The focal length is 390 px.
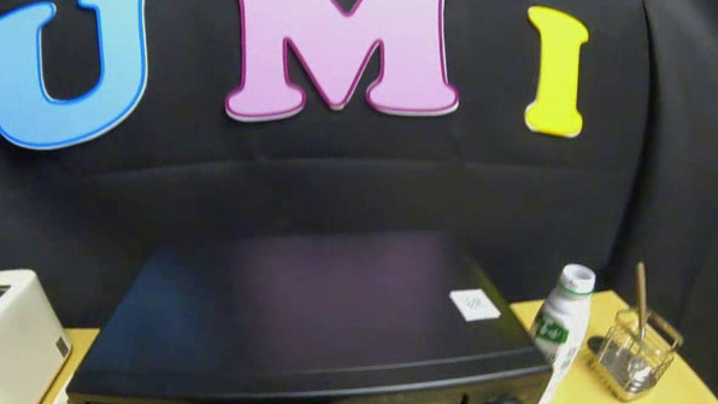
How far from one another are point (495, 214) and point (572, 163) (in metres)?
0.232

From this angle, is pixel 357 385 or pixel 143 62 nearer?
pixel 357 385

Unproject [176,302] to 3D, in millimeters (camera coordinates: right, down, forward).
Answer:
(-134, 80, 259)

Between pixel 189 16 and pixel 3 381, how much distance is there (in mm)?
641

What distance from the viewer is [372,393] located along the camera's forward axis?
18.7 centimetres

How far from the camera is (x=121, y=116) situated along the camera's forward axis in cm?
54.2

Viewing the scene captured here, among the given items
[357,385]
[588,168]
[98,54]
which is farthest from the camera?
[588,168]

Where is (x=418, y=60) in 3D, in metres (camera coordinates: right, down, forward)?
(0.105, -0.282, 0.638)

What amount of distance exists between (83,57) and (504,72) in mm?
725

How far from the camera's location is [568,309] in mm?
329

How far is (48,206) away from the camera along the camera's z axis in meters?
0.539

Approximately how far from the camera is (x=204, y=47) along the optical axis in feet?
1.809

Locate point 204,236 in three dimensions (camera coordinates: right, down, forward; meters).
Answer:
(-0.262, 0.061, 0.634)

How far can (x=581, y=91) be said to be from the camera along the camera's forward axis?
28.34 inches

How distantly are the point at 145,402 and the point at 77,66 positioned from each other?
0.620 metres

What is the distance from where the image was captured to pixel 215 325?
236 mm

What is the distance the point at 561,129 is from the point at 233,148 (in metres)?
0.636

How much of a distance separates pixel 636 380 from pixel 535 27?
2.324ft

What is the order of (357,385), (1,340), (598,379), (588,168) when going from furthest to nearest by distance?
(588,168) → (598,379) → (1,340) → (357,385)

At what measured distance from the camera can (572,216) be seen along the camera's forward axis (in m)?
0.813

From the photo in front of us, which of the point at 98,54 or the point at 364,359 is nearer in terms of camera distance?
the point at 364,359

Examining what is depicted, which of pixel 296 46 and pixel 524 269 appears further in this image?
pixel 524 269

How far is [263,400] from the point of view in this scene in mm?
178
